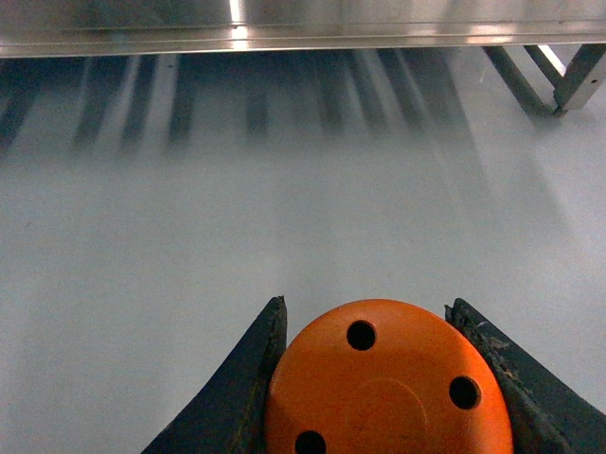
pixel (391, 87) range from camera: 95 cm
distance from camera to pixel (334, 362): 7 cm
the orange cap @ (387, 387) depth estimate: 7 cm
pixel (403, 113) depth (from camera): 89 cm
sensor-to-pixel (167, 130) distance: 83 cm
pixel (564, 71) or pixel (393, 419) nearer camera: pixel (393, 419)
